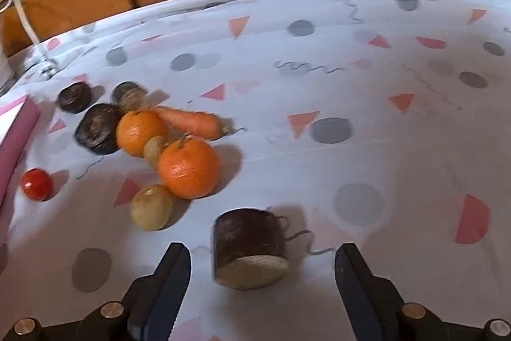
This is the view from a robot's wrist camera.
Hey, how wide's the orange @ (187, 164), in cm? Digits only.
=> 4.0
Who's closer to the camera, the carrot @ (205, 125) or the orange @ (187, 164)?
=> orange
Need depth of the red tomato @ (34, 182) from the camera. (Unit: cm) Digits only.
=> 20.6
